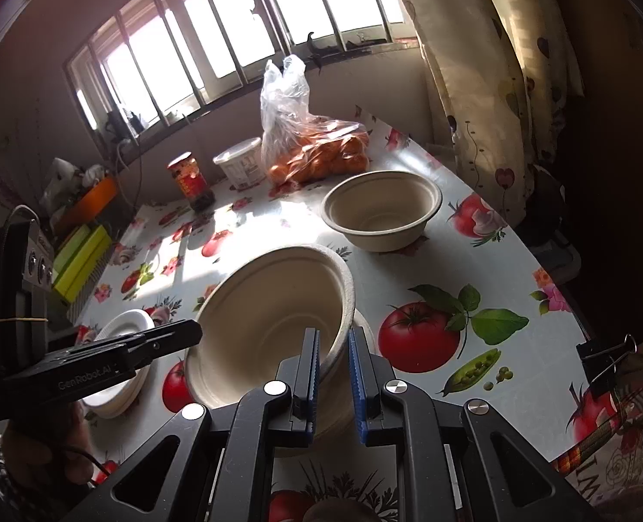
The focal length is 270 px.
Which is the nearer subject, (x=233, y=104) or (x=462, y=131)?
(x=462, y=131)

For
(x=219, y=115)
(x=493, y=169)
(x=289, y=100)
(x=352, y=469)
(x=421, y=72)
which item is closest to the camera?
(x=352, y=469)

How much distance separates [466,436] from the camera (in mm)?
55

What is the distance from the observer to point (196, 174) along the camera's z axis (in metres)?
0.539

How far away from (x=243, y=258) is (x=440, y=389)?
299mm

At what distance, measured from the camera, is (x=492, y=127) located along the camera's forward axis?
0.375 metres

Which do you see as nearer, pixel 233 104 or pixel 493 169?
pixel 493 169

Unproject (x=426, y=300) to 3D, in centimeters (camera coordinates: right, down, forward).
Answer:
(9.4, 3.5, 22.5)

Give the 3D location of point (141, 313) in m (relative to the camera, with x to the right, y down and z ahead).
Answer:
(-0.271, 0.077, 0.328)

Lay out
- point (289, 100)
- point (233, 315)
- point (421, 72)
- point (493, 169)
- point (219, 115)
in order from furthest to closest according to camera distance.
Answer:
1. point (219, 115)
2. point (421, 72)
3. point (493, 169)
4. point (289, 100)
5. point (233, 315)

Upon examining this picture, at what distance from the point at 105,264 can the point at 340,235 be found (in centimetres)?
74.4

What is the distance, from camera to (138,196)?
75.2 cm

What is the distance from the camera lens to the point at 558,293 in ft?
0.548

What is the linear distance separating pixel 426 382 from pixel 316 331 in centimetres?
11.2

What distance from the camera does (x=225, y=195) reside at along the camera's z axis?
0.600 meters

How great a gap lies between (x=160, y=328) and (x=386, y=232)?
0.195 metres

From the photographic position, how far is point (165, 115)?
0.630m

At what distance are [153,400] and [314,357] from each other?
0.265 m

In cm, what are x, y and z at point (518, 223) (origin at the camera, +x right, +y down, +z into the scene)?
(40.4, -8.0, 43.4)

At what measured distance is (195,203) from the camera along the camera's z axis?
0.570 meters

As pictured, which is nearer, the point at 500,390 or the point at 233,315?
the point at 500,390

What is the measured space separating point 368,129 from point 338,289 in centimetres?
52.0

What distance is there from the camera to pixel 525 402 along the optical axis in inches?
5.01
